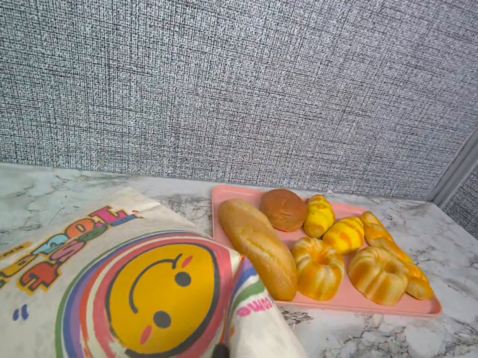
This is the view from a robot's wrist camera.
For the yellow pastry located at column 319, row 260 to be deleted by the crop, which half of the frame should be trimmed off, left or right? right
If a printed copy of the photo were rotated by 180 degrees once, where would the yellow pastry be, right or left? left
